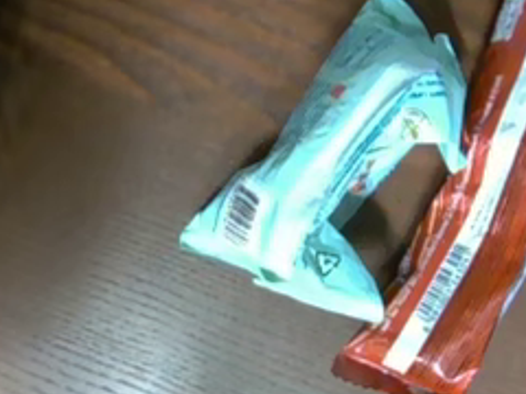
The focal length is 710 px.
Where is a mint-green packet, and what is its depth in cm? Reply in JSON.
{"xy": [334, 169], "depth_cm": 24.2}
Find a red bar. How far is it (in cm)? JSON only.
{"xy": [498, 180], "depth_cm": 25.2}
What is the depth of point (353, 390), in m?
0.30
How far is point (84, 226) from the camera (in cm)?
31.0
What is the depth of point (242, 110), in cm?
29.2
